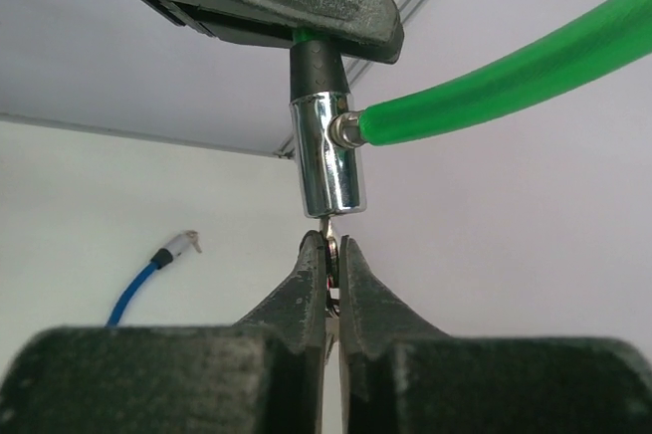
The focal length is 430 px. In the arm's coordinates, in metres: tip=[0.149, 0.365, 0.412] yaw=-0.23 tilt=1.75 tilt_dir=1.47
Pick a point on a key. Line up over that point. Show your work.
Key: at (329, 228)
Going straight down, the gripper lands at: (334, 243)
Error right in the picture ≈ -0.007 m
Error up in the picture ≈ -0.004 m
Picture right, in the arm's axes = (cos(yaw), sin(yaw)) = (cos(-0.23), sin(-0.23)) = (0.974, -0.228)
Picture up, in the arm's axes = (-sin(yaw), cos(yaw)) = (0.228, 0.974)
Move = error right × picture right + error up × picture up = -0.007 × (0.974, -0.228) + (-0.004) × (0.228, 0.974) = (-0.008, -0.002) m
New position = tip + move = (0.149, 0.365) + (-0.008, -0.002) = (0.141, 0.363) m
Distance to move = √((-0.008)² + (-0.002)²) = 0.008 m
Lined up already (within 0.02 m)? 0.008 < 0.02, so yes
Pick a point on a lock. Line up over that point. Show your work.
Lock: at (329, 160)
Going straight down, the gripper lands at: (334, 243)
Error right in the picture ≈ -0.020 m
Error up in the picture ≈ 0.007 m
Picture right, in the arm's axes = (cos(yaw), sin(yaw)) = (cos(-0.23), sin(-0.23)) = (0.974, -0.228)
Picture up, in the arm's axes = (-sin(yaw), cos(yaw)) = (0.228, 0.974)
Move = error right × picture right + error up × picture up = -0.020 × (0.974, -0.228) + 0.007 × (0.228, 0.974) = (-0.018, 0.011) m
New position = tip + move = (0.149, 0.365) + (-0.018, 0.011) = (0.131, 0.376) m
Distance to move = √((-0.018)² + 0.011²) = 0.021 m
Lined up already (within 0.02 m)? 0.021 ≥ 0.02, so no
